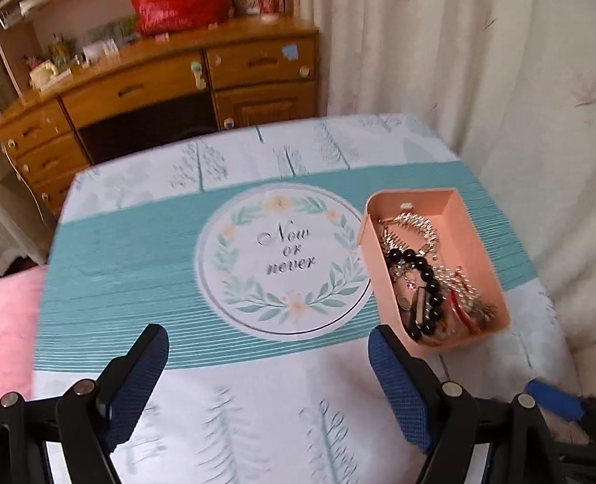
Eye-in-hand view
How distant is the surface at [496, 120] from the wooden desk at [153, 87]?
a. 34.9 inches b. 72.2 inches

a.

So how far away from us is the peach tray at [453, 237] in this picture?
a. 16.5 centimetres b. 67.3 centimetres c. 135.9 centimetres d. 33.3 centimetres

d.

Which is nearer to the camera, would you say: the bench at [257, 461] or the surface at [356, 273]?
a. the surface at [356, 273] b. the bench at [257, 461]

b.

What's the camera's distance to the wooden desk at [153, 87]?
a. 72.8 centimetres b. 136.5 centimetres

a.

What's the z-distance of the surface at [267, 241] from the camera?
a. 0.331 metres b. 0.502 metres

a.

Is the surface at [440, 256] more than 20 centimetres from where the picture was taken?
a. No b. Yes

b.

